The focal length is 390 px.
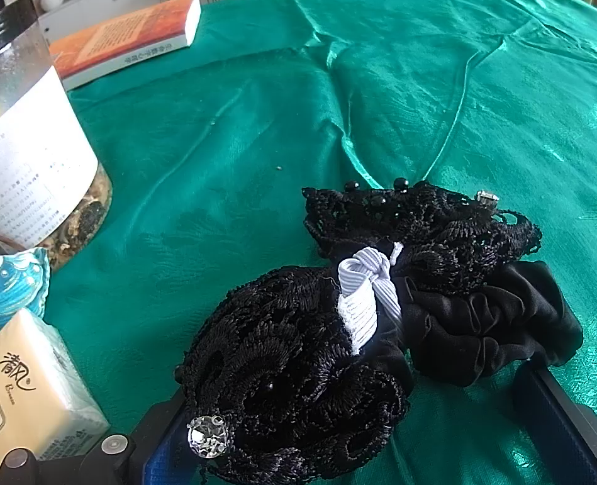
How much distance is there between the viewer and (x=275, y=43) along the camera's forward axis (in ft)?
0.903

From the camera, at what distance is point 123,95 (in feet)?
0.862

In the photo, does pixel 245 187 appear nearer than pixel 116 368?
No

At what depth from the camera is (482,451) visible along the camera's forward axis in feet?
0.281

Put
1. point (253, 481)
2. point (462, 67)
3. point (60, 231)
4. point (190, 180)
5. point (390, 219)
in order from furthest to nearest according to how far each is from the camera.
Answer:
point (462, 67)
point (190, 180)
point (60, 231)
point (390, 219)
point (253, 481)

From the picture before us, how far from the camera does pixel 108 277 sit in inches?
5.78

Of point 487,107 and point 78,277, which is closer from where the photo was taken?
point 78,277

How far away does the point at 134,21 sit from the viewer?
354 mm

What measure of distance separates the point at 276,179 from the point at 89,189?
0.088 meters

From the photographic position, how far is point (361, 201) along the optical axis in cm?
12.4

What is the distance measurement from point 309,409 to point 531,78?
248 millimetres

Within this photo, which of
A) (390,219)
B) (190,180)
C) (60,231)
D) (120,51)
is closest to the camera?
(390,219)

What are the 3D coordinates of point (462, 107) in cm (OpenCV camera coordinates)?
(8.6, -7.5, 18.9)

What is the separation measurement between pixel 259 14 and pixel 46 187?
11.51 inches

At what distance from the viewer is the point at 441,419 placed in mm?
94

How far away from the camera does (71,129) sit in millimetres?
146

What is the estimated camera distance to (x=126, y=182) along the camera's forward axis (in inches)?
7.30

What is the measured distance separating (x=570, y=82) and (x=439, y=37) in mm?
107

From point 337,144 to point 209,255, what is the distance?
0.079 meters

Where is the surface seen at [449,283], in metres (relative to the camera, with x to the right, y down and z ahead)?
(0.039, 0.011, 0.095)

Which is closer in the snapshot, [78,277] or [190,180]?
[78,277]

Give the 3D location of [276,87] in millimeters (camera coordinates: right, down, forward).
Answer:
(-16, -93, 223)

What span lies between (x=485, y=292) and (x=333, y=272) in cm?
4.1
